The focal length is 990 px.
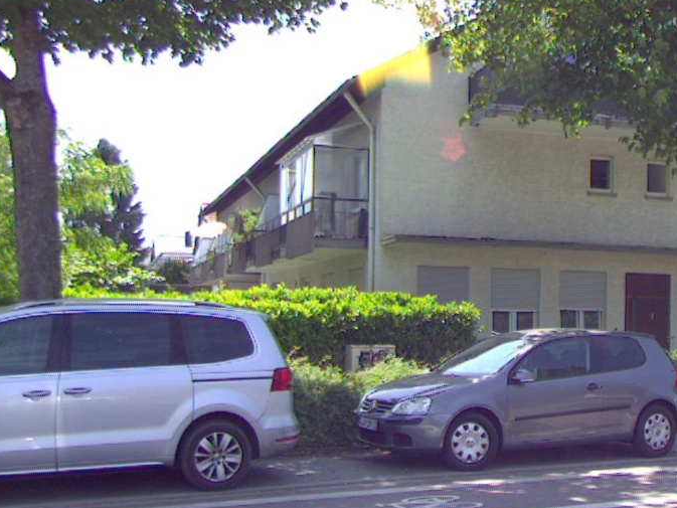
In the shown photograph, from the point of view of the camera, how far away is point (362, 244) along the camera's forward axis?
23.2 meters

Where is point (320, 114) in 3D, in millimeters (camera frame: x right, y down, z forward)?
(-407, -3650, 27530)

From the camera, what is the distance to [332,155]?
87.3 feet

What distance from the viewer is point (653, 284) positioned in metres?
23.9

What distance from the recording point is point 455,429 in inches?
408

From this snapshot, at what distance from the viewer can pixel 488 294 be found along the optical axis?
23.0m

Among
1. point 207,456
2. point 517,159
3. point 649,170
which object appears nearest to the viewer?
point 207,456

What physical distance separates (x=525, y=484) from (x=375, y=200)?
13.8 meters

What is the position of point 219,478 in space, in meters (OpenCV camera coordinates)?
(-1.07, 2.01, 9.33)

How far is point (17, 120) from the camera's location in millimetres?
12027

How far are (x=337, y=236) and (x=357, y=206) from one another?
865 millimetres

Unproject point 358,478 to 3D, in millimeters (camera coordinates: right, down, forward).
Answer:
(212, 2088, 9542)

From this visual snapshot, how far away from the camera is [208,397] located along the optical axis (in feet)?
30.8

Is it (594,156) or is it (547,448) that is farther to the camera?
(594,156)

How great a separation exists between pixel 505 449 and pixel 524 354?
1.45 metres

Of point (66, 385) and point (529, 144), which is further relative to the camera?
point (529, 144)

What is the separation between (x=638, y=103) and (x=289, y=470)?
7.63m

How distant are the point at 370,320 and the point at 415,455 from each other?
6.28m

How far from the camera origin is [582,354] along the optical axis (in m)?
11.2

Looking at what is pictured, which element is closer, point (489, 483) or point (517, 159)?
point (489, 483)

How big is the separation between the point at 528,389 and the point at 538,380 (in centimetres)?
18

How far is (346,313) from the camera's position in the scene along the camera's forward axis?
56.7ft

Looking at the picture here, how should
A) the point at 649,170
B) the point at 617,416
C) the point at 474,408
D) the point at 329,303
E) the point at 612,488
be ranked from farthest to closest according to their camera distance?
the point at 649,170 > the point at 329,303 > the point at 617,416 > the point at 474,408 > the point at 612,488
